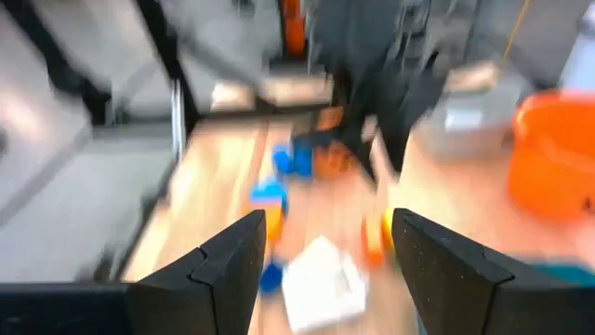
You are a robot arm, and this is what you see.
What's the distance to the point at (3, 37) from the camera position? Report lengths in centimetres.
436.5 cm.
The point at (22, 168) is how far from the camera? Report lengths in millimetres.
2146 mm.
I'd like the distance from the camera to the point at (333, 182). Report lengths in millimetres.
551 mm.
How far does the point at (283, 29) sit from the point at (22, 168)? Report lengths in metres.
2.244 m.
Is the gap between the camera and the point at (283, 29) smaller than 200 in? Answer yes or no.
Yes.
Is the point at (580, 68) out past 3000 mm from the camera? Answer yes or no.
No.
